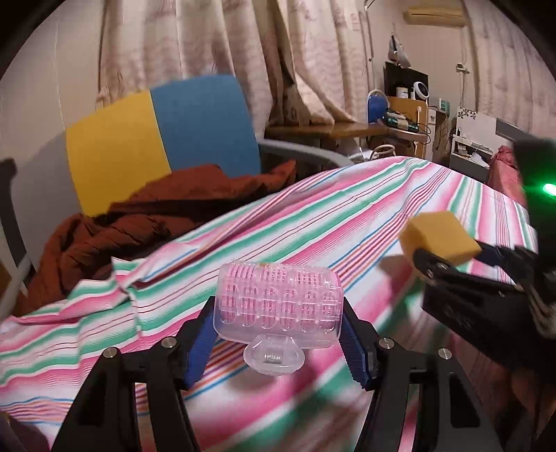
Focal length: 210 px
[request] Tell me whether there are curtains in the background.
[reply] Yes, there are curtains hanging in the background.
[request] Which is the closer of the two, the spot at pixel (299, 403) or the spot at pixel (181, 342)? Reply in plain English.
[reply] Of the spot at pixel (299, 403) and the spot at pixel (181, 342), the camera is closer to the spot at pixel (181, 342).
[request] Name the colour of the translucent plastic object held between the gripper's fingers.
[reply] Pink
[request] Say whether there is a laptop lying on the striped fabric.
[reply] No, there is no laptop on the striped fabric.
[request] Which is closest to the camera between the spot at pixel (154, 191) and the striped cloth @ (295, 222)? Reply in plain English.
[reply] Comparing the spot at pixel (154, 191) and the striped cloth @ (295, 222), the smaller distance from the camera belongs to the striped cloth @ (295, 222).
